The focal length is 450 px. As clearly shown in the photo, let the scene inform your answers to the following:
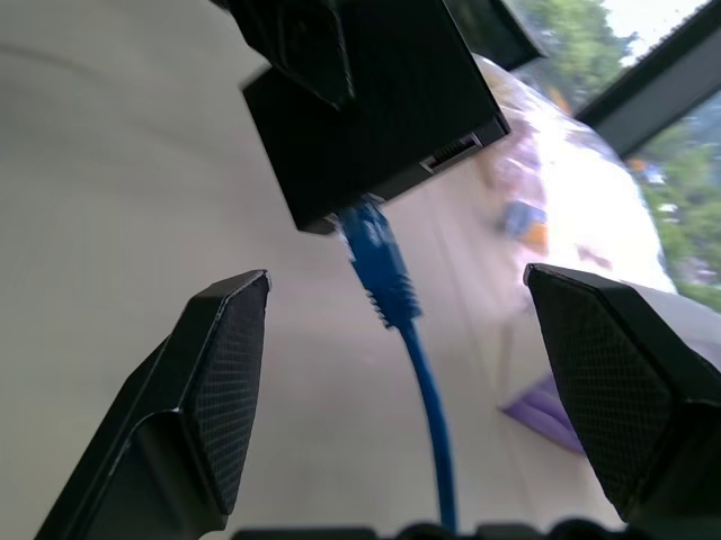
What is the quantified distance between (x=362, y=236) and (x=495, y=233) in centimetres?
34.1

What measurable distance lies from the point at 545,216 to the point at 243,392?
42.0 cm

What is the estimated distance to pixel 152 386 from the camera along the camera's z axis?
62 millimetres

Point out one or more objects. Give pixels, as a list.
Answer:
- blue Ethernet cable (390,277)

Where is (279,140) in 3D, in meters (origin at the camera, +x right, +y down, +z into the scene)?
(-0.023, -0.041, 0.139)

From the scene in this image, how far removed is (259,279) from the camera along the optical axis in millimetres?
96

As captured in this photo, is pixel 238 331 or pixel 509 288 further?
pixel 509 288

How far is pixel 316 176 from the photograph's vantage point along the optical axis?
5.30 inches

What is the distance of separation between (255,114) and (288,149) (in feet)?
0.06

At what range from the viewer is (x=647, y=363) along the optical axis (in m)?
0.06

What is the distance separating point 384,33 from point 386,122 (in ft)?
0.08

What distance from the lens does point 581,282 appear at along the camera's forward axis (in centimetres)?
8.2

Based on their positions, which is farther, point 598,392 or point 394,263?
point 394,263

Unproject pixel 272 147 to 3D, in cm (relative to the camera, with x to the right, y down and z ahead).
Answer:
(-2.6, -3.9, 14.1)

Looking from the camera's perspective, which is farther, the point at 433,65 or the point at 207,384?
the point at 433,65

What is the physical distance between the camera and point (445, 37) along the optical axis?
0.12 metres

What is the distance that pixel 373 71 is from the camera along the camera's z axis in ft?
0.41

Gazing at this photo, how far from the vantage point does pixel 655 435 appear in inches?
2.43
